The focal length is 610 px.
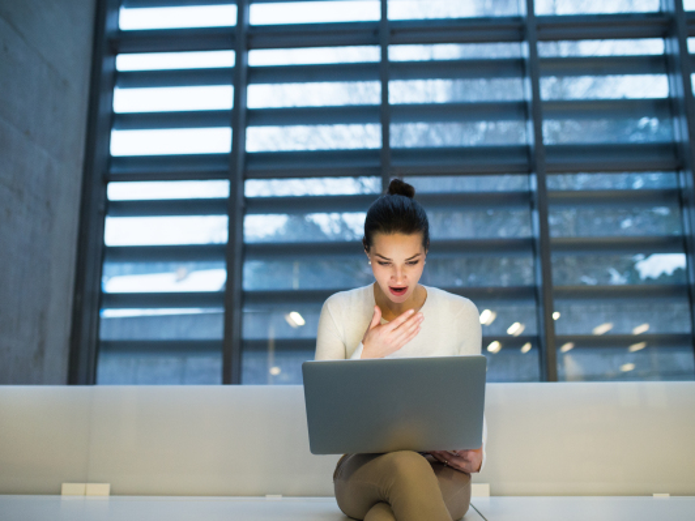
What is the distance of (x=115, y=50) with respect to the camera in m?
5.12

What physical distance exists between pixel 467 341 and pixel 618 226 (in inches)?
136

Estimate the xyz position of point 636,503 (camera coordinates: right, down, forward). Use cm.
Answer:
(87, 73, 182)

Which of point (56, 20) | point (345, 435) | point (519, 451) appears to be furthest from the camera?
point (56, 20)

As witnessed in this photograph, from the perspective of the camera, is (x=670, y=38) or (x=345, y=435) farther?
(x=670, y=38)

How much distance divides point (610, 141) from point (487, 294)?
1574 millimetres

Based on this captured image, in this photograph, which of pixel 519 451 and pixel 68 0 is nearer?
pixel 519 451

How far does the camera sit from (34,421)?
2.23 metres

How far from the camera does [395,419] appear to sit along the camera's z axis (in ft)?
4.59

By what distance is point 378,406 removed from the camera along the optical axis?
1.39 m

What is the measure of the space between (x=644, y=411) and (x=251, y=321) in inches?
126

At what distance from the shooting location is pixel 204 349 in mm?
4700

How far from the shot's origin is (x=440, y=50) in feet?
16.4

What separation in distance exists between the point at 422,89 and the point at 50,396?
373 cm

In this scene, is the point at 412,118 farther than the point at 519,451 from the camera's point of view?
Yes

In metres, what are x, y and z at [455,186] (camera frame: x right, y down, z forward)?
(0.86, -0.59, 4.83)

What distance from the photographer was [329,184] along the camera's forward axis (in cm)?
489

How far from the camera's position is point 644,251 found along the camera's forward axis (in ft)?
15.2

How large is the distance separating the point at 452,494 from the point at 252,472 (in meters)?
0.82

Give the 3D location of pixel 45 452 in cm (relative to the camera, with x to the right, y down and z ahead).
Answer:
(-109, 69, 220)

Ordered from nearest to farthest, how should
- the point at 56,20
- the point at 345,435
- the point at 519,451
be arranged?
1. the point at 345,435
2. the point at 519,451
3. the point at 56,20

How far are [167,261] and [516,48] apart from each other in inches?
131

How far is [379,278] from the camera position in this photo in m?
1.78
